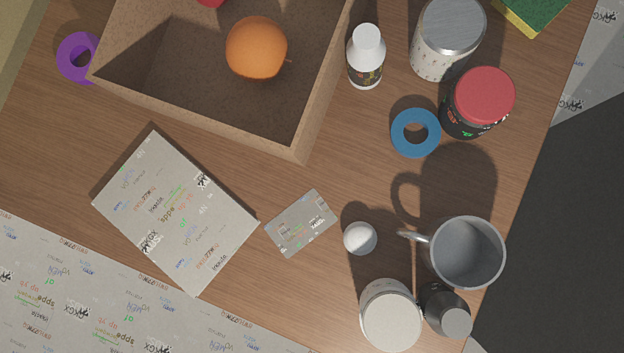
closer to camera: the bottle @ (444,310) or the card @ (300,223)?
The bottle, by the look of it.

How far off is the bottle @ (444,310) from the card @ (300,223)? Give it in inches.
It comes to 8.9 inches.

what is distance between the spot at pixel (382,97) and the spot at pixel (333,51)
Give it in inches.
Around 5.2 inches, point to point.

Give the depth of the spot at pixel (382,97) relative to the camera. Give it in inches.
25.0 inches or so.

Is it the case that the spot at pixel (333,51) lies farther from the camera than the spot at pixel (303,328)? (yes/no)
no

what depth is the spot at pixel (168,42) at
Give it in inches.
Roughly 26.3 inches from the viewpoint.

